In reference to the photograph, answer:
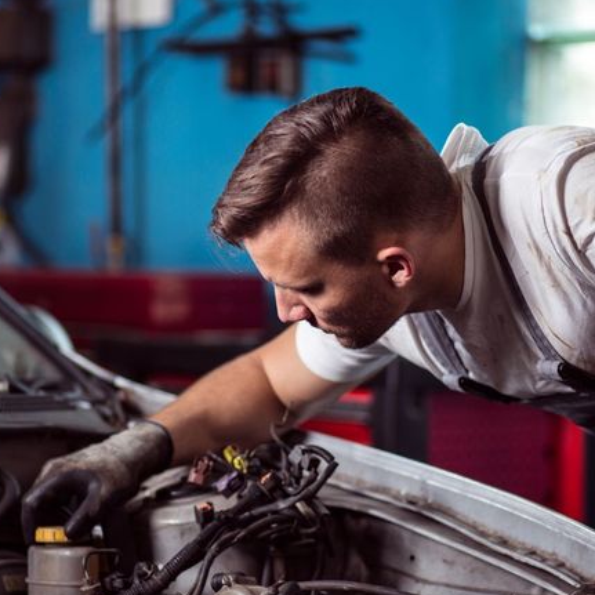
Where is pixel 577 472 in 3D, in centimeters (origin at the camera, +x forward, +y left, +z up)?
(415, -83, -52)

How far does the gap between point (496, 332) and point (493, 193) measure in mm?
220

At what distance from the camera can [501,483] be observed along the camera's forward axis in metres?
4.24

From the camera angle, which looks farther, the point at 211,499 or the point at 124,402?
the point at 124,402

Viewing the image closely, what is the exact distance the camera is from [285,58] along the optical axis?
19.4ft

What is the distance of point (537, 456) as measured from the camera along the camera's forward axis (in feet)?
13.9

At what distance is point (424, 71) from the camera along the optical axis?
5.41 m

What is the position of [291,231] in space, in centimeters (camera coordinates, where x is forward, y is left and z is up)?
(196, 1, 9)

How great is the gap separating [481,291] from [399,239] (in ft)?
0.58

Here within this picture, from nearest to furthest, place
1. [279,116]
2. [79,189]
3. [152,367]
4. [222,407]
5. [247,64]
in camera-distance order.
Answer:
[279,116] → [222,407] → [152,367] → [247,64] → [79,189]

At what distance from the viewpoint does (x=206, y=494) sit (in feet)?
7.11

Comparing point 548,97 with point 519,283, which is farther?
point 548,97

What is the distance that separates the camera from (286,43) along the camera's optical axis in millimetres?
5812

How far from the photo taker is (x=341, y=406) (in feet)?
14.1

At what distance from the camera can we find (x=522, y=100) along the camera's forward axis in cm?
550

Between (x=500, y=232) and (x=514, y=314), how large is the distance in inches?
5.2

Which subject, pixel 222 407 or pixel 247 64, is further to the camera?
pixel 247 64

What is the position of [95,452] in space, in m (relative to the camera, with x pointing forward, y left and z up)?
(2.18, 0.32, -0.24)

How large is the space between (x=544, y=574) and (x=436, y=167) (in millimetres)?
590

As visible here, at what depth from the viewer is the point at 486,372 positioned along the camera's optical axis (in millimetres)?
2200

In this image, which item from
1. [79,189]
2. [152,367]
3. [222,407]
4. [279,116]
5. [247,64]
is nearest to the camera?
[279,116]

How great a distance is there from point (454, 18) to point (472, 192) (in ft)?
11.0

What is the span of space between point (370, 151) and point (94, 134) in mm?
5171
